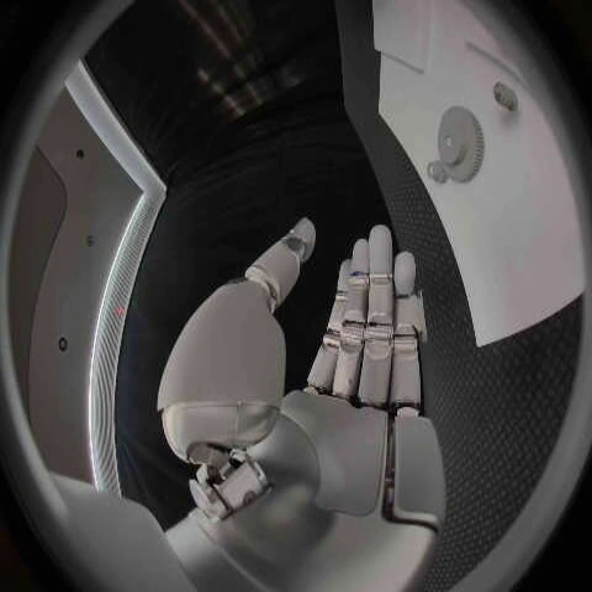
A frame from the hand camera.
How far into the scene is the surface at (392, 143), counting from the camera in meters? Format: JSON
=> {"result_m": 0.230}
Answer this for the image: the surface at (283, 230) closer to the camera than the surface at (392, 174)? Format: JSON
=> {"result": false}
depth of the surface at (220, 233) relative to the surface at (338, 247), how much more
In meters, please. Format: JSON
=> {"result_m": 0.222}
